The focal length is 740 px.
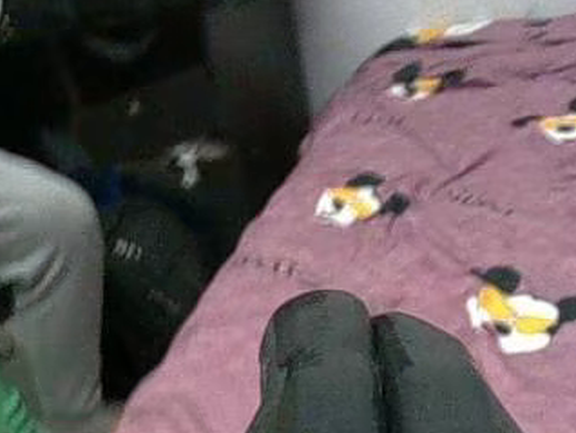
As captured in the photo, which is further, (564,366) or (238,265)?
(238,265)

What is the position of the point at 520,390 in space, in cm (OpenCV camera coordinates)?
(19.3, 14.4, 58.7)

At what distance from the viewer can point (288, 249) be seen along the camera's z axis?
0.898 metres

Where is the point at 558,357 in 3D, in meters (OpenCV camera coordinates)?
(0.236, 0.123, 0.617)

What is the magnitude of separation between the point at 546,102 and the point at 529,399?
659 millimetres

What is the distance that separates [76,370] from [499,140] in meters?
0.718

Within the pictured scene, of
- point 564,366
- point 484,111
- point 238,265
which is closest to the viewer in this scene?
point 564,366

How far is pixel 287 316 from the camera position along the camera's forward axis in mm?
94

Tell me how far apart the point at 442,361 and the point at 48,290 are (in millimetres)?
1031

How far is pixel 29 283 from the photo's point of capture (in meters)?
1.041

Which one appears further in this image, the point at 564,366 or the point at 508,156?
the point at 508,156

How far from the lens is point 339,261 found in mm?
844

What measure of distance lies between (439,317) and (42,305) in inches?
23.97

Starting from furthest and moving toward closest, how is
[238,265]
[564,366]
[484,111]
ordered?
[484,111], [238,265], [564,366]

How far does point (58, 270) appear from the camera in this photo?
103.7 centimetres

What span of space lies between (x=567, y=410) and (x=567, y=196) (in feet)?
1.227

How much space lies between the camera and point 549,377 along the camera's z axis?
23.50 inches

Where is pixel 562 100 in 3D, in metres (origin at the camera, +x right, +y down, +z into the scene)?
(0.416, -0.174, 1.109)

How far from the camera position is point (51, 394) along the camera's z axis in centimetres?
113.2

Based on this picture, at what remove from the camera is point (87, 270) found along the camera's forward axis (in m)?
1.065

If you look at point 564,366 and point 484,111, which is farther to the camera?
point 484,111

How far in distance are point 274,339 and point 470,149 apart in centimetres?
98.1

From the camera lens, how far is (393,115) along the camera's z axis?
3.921 feet
